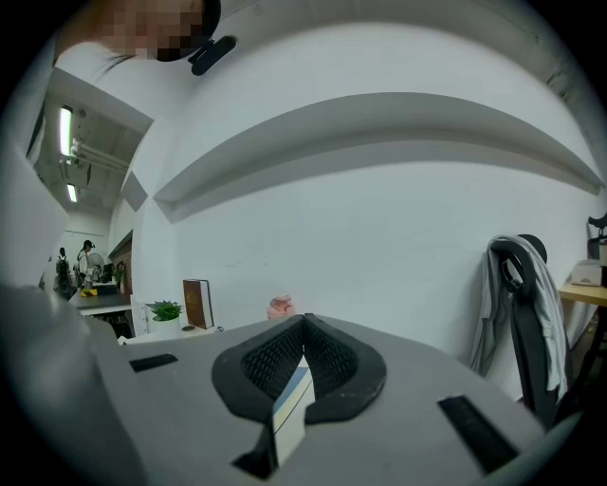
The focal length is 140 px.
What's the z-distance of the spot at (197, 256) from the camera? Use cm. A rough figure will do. 61 centimetres.
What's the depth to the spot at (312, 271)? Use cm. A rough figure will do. 43 centimetres.
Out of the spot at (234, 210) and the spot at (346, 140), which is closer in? The spot at (346, 140).
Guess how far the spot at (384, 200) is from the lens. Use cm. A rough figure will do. 38 centimetres.
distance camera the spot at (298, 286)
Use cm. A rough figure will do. 44 centimetres.
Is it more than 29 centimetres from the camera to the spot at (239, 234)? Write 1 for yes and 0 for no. 1
